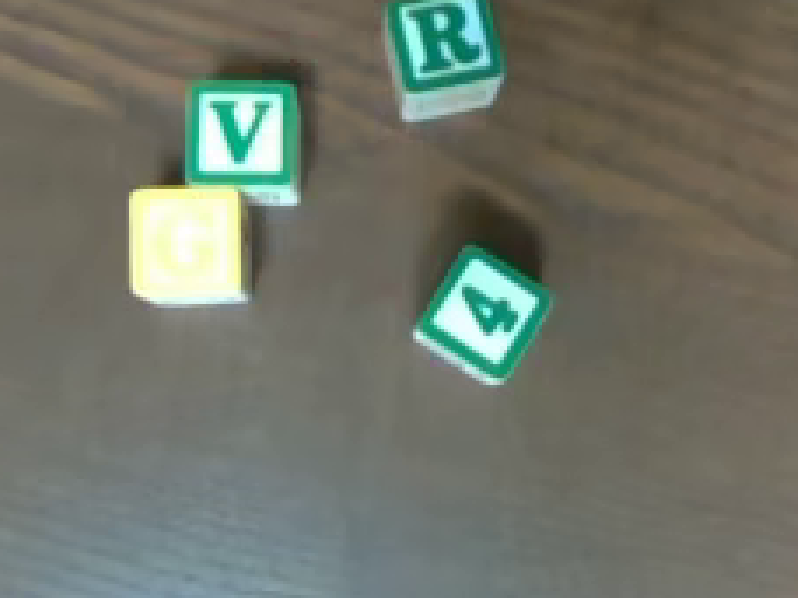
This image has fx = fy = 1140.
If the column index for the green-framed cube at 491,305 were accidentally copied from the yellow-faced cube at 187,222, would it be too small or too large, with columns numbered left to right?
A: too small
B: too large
A
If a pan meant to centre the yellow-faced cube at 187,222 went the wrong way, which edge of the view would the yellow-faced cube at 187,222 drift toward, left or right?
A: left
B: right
A
